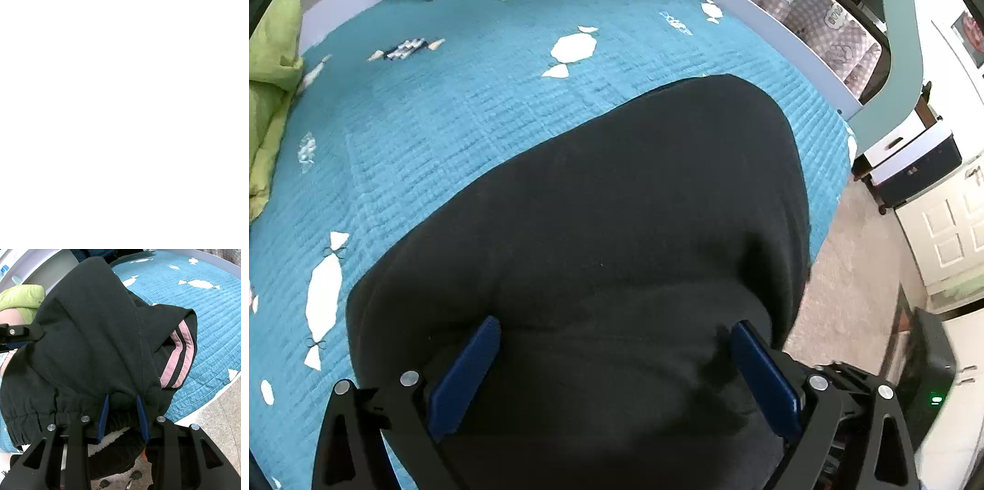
**Work out how far point x=37, y=361 is from the camera's viewpoint.
(a) 5.2 in
(b) 9.2 in
(c) 2.9 in**
(a) 5.2 in

**i need the depth for point x=193, y=380
(a) 4.2 in
(b) 8.0 in**
(b) 8.0 in

**Is point x=120, y=343 at a shallower depth than point x=74, y=428?
(a) Yes
(b) No**
(b) No

**Could you estimate how far point x=220, y=367 is from the camera?
(a) 3.4 in
(b) 7.1 in**
(b) 7.1 in

**Point x=113, y=310 is how far from the camera?
(a) 2.5 in
(b) 4.6 in
(c) 1.4 in
(d) 0.8 in**
(b) 4.6 in

**Work out how far point x=93, y=385 is from the camera's viewpoint.
(a) 5.1 in
(b) 7.9 in**
(a) 5.1 in

